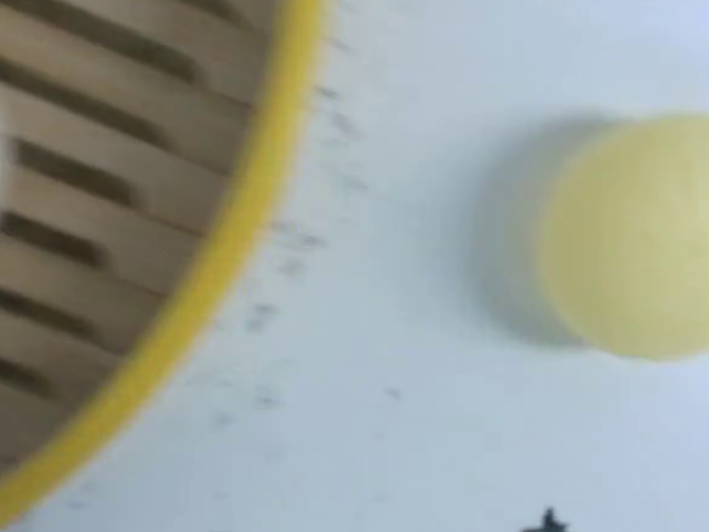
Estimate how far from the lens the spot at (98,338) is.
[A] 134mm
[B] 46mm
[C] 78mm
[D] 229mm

D

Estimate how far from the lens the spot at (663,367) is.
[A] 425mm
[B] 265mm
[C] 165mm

B

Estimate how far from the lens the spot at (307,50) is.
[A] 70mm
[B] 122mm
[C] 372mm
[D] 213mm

D

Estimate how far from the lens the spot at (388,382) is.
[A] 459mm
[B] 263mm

B

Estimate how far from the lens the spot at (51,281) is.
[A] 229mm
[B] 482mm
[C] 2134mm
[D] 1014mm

A

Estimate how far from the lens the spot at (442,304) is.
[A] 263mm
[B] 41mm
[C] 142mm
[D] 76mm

A

